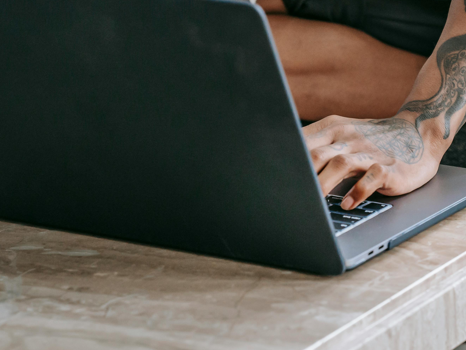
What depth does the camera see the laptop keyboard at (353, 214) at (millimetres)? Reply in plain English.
Its depth is about 837 mm.
